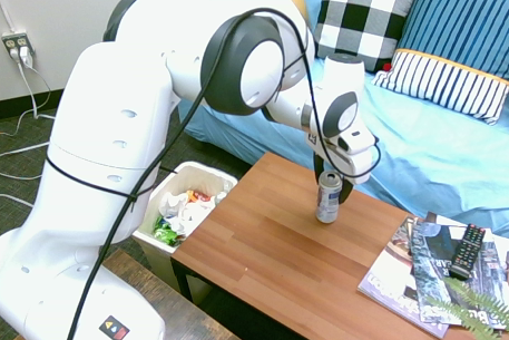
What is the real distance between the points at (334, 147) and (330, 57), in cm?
20.6
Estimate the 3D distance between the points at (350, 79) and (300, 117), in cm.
11.8
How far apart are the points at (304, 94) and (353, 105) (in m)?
0.094
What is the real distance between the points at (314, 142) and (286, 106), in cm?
22.0
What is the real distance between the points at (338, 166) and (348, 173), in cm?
3.5
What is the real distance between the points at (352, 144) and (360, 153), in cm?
3.1
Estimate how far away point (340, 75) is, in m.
0.825
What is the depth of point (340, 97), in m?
0.803
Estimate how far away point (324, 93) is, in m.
0.808
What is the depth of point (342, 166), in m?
0.964
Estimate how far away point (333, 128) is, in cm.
81.3
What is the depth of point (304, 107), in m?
0.816
